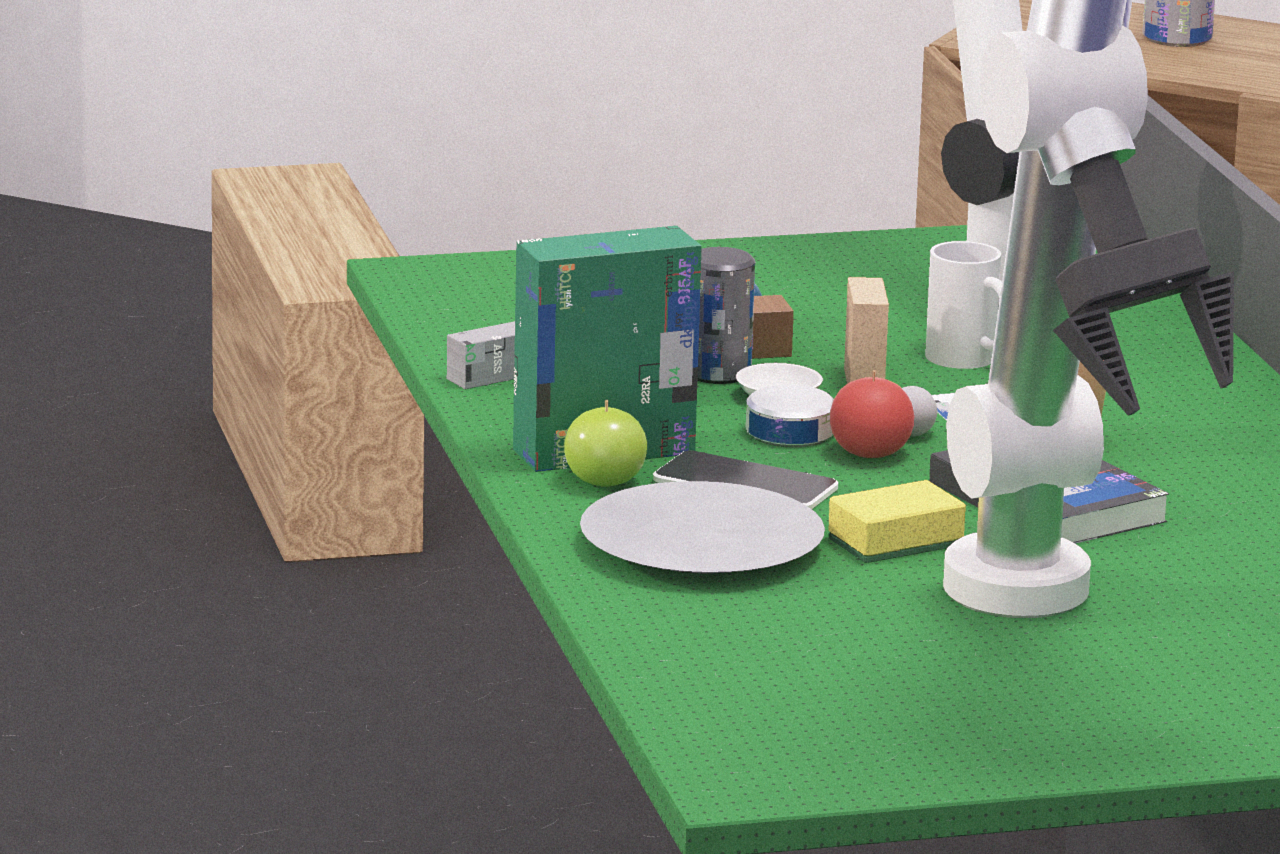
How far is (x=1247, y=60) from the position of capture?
5.912 metres

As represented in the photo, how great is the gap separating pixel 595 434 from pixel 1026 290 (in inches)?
20.08

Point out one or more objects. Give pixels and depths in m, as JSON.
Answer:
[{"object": "box", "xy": [606, 338], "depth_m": 4.412}, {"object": "bowl", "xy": [776, 376], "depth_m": 4.664}]

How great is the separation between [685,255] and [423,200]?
11.046 feet

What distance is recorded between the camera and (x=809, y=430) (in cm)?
450.4

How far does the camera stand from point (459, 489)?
270.65 inches

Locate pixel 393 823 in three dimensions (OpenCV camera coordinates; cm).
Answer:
(-30.0, 48.3, 582.3)

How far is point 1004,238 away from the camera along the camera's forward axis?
4.782 m

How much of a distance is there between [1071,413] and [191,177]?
400.6 centimetres

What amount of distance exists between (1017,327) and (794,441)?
0.493m

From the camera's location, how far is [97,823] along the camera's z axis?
580.2cm

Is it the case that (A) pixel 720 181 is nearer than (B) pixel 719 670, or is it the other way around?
(B) pixel 719 670

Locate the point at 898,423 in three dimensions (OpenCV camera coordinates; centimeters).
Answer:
(24.1, -0.3, 445.4)

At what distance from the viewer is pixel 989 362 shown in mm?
4741

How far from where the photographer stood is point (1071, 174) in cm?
387.7

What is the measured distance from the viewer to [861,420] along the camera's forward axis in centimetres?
444.9

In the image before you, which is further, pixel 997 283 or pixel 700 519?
pixel 997 283

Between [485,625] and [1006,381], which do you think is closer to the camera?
[1006,381]
